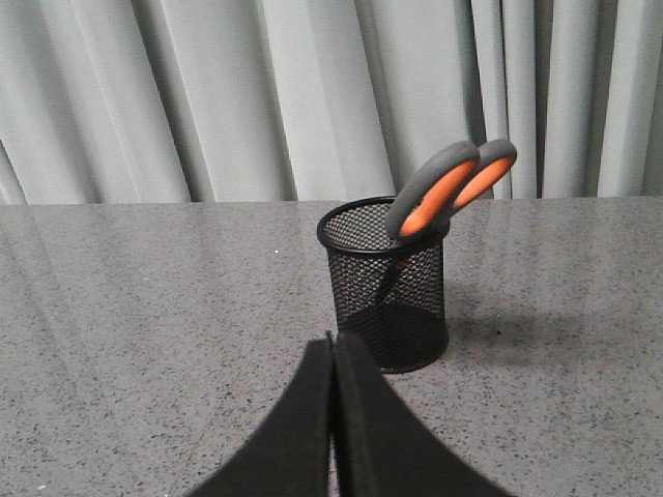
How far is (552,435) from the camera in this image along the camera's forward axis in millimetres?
284

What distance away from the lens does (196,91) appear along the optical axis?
62.3 cm

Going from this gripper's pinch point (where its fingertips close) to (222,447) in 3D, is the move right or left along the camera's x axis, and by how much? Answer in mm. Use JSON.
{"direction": "left", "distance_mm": 68}

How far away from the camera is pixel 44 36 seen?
67.6cm

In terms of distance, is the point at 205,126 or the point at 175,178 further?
the point at 175,178

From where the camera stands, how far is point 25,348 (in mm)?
418

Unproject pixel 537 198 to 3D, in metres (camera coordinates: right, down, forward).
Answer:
(0.236, -0.046, 0.597)

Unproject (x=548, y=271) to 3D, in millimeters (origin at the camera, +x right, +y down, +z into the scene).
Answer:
(181, 29, 435)

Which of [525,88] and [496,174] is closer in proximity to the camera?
[496,174]

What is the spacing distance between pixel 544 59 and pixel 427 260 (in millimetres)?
344

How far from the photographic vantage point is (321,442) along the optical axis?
0.073m

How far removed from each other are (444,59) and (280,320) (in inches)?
13.79

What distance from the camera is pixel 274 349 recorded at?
0.381m

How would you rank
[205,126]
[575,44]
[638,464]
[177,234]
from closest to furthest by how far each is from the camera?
[638,464], [575,44], [177,234], [205,126]

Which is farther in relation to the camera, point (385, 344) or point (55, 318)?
point (55, 318)

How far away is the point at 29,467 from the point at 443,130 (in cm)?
50.9

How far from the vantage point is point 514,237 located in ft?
1.629

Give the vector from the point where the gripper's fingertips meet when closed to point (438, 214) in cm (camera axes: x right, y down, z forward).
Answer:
(5.7, -4.5, 16.8)

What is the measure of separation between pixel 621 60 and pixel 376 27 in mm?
253

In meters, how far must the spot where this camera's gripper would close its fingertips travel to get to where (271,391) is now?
0.238

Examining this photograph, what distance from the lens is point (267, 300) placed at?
0.442 meters

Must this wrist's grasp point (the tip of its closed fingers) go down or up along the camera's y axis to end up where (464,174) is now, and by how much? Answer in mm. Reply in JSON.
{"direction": "up", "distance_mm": 64}

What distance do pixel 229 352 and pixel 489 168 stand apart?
230 millimetres

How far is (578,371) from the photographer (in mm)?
326

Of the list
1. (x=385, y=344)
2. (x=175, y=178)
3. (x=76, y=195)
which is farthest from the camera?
(x=76, y=195)

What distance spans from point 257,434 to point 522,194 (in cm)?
57.1

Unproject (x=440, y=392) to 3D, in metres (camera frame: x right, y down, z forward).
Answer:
(0.066, 0.098, 0.322)
